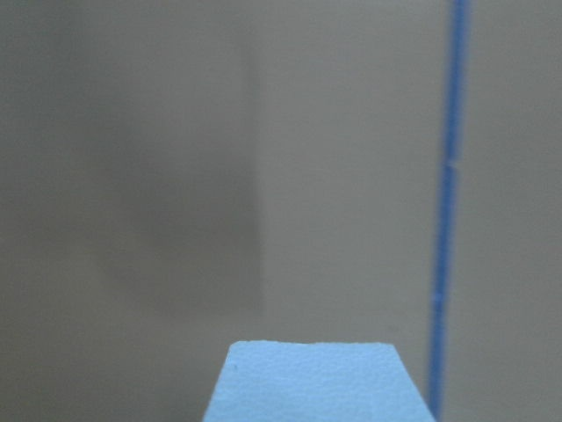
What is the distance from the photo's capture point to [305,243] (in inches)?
9.74

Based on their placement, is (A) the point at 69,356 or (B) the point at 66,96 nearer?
(B) the point at 66,96

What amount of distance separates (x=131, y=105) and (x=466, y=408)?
28.6 centimetres

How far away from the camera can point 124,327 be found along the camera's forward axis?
251 millimetres

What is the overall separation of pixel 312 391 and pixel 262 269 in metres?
0.126

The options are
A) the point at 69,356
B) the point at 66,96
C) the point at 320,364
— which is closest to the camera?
the point at 320,364

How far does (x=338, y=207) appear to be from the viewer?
24.6 cm

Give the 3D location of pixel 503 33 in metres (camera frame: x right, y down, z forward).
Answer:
(0.130, -0.104, 0.236)

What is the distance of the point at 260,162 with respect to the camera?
0.239m

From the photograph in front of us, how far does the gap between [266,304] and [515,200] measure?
166 mm

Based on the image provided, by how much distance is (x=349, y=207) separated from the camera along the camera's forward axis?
24.6 cm

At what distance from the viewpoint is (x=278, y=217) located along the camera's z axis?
0.244 m

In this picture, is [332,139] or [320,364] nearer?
[320,364]

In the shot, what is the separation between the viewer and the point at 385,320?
257 millimetres

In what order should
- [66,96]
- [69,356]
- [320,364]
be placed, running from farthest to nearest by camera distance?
[69,356] → [66,96] → [320,364]

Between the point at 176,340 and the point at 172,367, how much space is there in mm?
19

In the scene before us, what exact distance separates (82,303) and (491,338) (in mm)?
258

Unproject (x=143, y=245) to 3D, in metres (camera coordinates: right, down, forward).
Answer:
(-0.082, 0.020, 0.244)

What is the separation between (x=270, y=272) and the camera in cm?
24.9

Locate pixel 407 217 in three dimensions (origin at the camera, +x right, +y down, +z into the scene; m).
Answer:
(0.077, 0.003, 0.249)

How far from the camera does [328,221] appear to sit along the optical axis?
0.809ft

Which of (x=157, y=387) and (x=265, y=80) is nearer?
(x=265, y=80)

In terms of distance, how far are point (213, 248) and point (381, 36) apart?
157 millimetres
